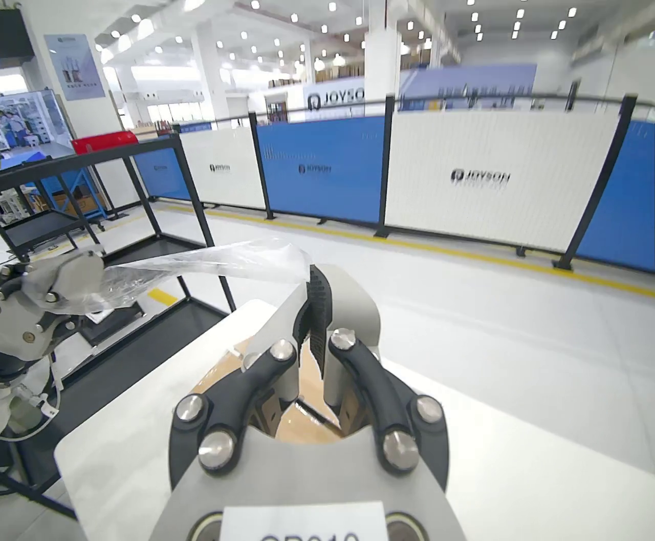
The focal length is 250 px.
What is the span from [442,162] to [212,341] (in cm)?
212.5

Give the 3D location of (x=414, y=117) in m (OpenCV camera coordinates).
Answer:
(0.767, -1.242, 1.893)

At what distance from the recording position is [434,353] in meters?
1.281

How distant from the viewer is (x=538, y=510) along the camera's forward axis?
0.326 m

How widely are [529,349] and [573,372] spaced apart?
19.8 centimetres

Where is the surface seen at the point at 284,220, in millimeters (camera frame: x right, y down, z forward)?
(-435, -635, 3073)

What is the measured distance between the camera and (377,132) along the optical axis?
2.079 meters

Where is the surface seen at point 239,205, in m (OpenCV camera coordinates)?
(-1.067, -0.891, 3.279)

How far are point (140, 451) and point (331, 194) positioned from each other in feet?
8.073

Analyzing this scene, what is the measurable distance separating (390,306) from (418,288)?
29.4 centimetres

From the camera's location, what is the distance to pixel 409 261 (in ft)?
6.757

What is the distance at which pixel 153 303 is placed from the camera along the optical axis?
1.865 meters

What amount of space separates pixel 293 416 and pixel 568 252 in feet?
8.107

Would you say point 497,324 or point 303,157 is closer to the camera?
point 497,324

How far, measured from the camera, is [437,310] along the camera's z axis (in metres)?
1.555

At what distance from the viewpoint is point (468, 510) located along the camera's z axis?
34.3cm

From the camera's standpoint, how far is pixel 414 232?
2.436 metres

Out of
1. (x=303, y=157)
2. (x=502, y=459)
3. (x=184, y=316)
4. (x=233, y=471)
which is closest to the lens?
(x=233, y=471)

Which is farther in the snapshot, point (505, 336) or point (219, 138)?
point (219, 138)

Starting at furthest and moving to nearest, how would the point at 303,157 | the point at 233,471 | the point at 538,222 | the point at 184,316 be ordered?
1. the point at 303,157
2. the point at 538,222
3. the point at 184,316
4. the point at 233,471

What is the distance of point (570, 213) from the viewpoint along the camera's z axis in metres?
1.672

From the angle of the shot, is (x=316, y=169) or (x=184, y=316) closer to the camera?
(x=184, y=316)

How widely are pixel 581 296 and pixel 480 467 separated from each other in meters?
1.877
